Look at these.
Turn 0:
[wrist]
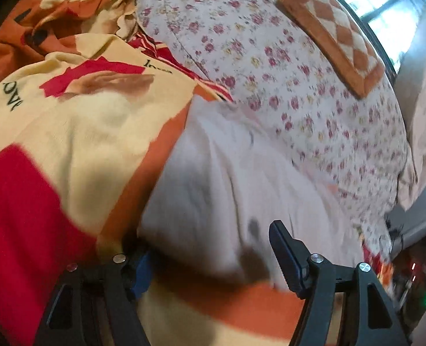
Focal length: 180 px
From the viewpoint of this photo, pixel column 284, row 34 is 33 centimeters away.
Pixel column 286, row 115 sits 39 centimeters from the camera.
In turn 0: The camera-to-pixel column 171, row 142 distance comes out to 16 centimeters.
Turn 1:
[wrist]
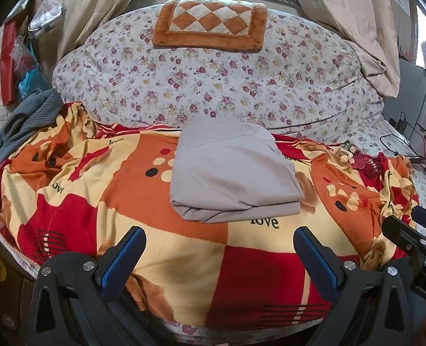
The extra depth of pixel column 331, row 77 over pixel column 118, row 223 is 29 centimeters.
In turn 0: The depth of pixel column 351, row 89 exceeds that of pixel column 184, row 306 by 29 centimeters.
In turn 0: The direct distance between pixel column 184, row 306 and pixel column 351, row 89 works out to 62 centimeters.
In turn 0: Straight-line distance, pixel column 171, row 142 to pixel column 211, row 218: 8 centimeters.
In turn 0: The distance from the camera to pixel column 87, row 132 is 10 centimeters.
